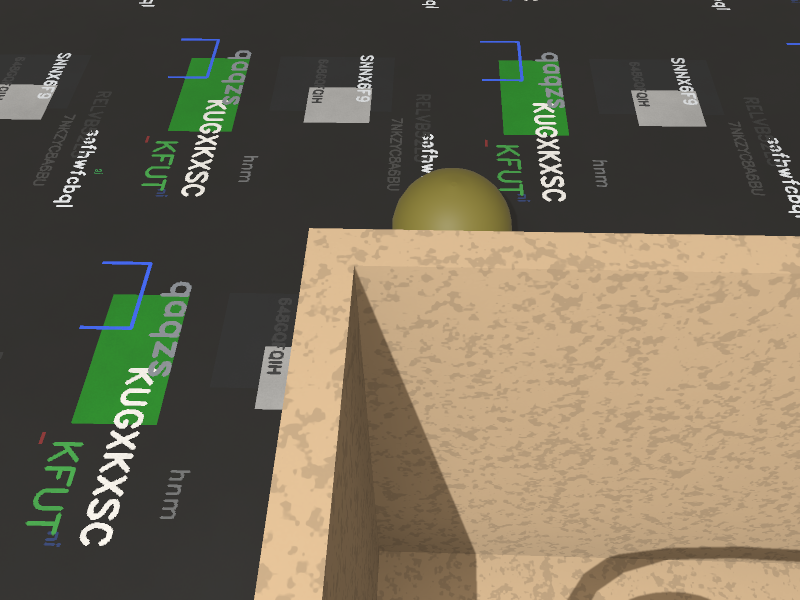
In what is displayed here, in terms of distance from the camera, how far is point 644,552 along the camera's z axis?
0.306 meters

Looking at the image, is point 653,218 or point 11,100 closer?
point 653,218

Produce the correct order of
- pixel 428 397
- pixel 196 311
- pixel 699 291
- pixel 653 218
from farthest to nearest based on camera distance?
pixel 653 218
pixel 196 311
pixel 428 397
pixel 699 291

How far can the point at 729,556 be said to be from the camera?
30.6cm

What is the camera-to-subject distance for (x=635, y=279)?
0.606ft

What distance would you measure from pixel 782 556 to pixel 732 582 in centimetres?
2.1

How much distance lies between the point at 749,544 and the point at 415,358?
16.7cm

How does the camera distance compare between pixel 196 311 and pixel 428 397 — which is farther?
pixel 196 311

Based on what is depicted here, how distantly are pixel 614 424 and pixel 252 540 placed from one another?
159 mm

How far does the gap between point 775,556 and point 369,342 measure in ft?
0.645

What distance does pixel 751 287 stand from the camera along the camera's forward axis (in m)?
0.185

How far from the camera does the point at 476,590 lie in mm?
304

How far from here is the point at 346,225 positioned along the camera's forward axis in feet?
1.408

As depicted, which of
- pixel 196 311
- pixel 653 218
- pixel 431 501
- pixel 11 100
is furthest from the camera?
pixel 11 100

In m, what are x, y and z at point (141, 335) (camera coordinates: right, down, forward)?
(-0.123, 0.017, 0.385)

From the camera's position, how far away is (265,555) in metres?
0.142

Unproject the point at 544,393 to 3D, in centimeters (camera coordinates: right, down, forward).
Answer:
(4.0, 2.6, 22.3)

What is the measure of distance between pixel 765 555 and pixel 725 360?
136 millimetres

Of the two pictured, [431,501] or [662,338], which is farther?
[431,501]

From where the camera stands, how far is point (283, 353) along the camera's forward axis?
14.87 inches

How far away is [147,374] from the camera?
14.62 inches

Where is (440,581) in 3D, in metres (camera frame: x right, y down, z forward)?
(0.015, 0.106, 0.307)
